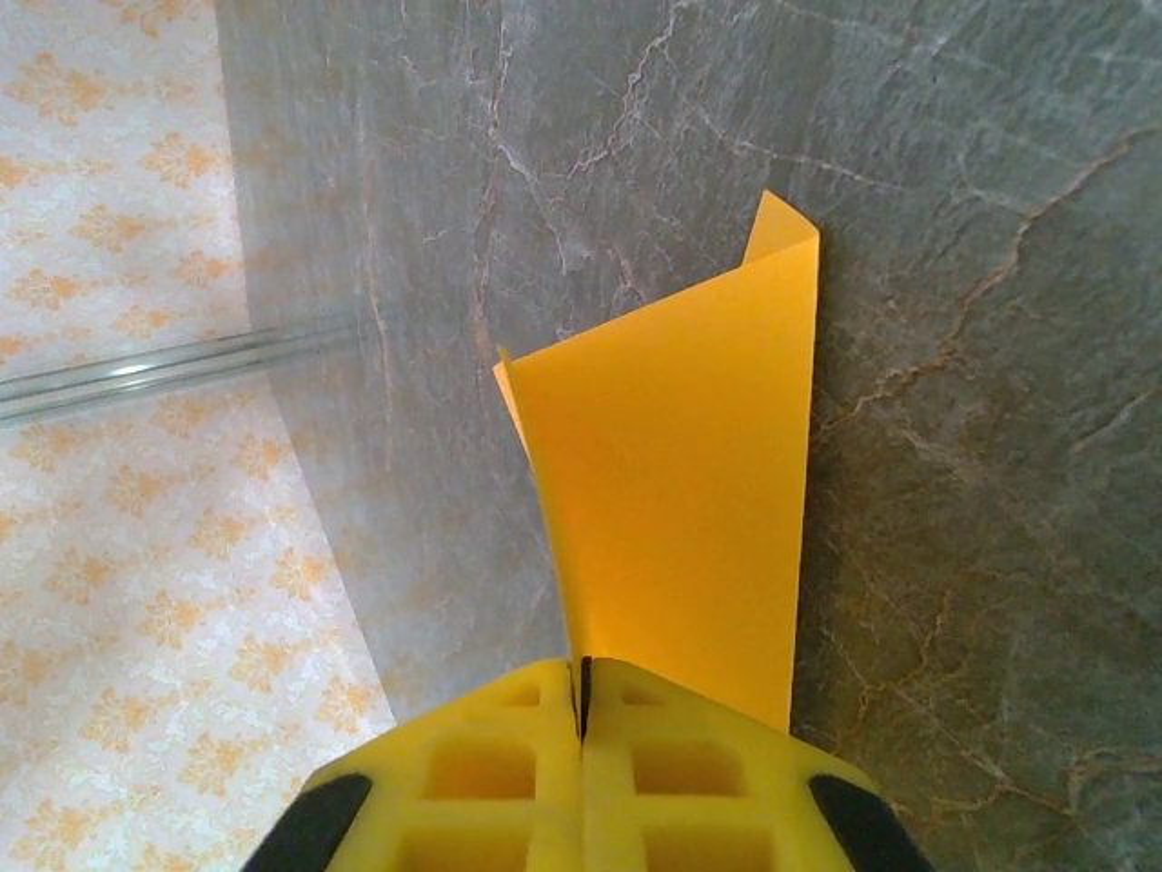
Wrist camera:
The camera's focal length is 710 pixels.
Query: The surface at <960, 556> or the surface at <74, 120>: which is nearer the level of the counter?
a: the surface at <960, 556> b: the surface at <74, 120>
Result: a
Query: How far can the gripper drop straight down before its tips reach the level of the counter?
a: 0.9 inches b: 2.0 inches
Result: b
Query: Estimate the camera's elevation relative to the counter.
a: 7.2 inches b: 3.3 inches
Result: b
